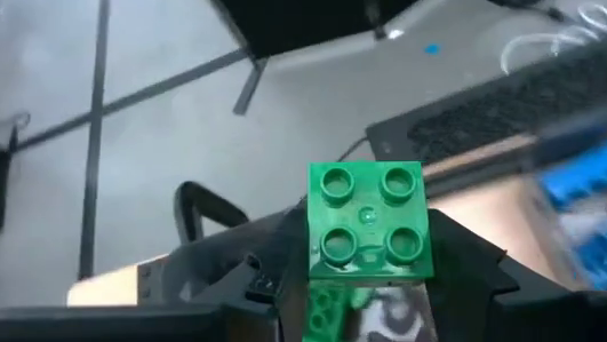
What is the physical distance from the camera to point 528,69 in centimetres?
61.4

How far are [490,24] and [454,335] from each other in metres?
1.483

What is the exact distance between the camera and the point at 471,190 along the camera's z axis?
0.315 meters

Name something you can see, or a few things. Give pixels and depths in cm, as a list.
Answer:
- square green four-stud brick (368,219): 9.6 cm

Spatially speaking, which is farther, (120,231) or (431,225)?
(120,231)

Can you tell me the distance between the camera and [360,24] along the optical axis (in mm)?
1384

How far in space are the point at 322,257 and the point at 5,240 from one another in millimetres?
2114

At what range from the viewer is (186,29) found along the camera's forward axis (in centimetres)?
183.2

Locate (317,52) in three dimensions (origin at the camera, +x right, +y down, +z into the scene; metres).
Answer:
(0.057, -0.480, 1.493)

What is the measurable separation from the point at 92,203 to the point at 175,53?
77.8cm

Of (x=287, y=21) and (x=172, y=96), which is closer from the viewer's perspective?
(x=287, y=21)

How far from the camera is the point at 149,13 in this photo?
6.530ft

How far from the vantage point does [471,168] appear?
1.004 feet

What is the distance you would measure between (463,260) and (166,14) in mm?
2162

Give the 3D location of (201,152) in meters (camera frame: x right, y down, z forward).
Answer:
(-0.408, -0.074, 1.517)

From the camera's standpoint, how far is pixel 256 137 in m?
1.447

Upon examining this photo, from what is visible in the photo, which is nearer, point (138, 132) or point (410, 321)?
point (410, 321)

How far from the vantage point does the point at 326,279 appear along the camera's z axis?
94mm
